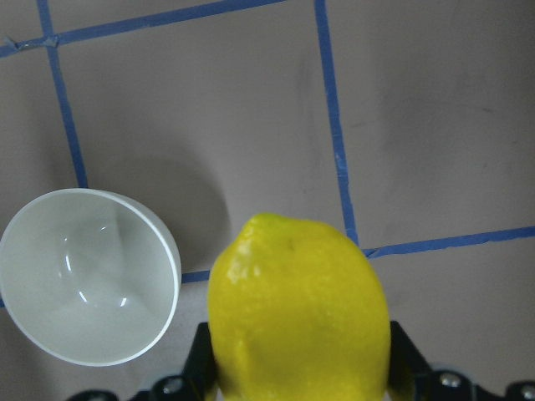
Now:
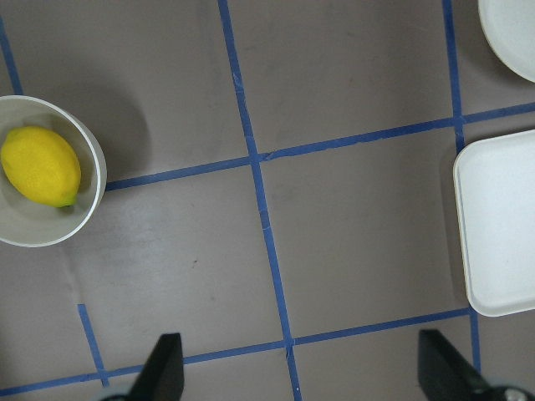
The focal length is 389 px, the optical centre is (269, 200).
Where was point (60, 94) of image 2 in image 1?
[127, 172]
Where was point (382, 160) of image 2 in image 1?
[516, 264]
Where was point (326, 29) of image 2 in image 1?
[457, 104]
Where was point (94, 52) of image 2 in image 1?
[170, 124]
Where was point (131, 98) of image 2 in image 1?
[211, 179]
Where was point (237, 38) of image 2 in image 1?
[344, 113]
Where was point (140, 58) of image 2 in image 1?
[224, 134]
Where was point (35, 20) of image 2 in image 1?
[103, 86]
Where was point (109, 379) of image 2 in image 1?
out of view
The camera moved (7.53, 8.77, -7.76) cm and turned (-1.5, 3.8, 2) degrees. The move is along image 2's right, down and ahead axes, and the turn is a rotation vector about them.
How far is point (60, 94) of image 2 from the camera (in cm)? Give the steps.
Match in image 1: (127, 172)
Lens distortion: small
Corrected for the turn = (127, 172) rotated by (1.5, -3.8, -2) degrees = (96, 166)
Parallax in y = 166 - 94 = 72 px
Pixels from centre = 166 - 200 = -34 px
Depth = (focal length * move down - pixels from centre * move ahead) / parallax = (389 * 8.77 - (-34) * (-7.76)) / 72 = (3411.53 - 263.84) / 72 = 3147.69 / 72 = 43.7 cm
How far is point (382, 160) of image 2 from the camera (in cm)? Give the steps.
Match in image 1: (516, 264)
Lens distortion: small
Corrected for the turn = (516, 264) rotated by (1.5, -3.8, -2) degrees = (482, 243)
Parallax in x = 482 - 382 = 100 px
Pixels from centre = 482 - 269 = 213 px
Depth = (focal length * move right - pixels from centre * move ahead) / parallax = (389 * 7.53 - 213 * (-7.76)) / 100 = (2929.17 - (-1652.88)) / 100 = 4582.05 / 100 = 45.8 cm
